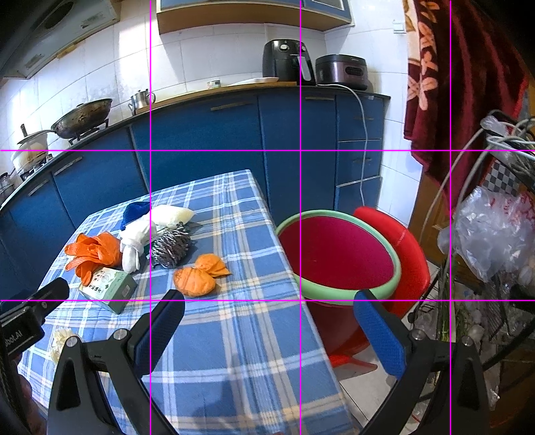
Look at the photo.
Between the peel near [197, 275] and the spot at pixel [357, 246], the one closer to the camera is the peel near [197, 275].
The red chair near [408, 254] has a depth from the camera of 35 cm.
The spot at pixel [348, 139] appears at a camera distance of 89 cm.
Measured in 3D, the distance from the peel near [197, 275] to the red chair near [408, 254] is 38 cm.
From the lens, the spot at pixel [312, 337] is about 17 cm away.
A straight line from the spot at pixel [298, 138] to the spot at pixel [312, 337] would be 79 cm long.
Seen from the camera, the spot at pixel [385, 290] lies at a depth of 25 cm.
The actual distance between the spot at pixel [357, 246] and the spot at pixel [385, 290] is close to 19 cm.
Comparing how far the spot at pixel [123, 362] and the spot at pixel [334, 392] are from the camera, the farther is the spot at pixel [334, 392].
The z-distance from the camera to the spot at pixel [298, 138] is 79 cm.
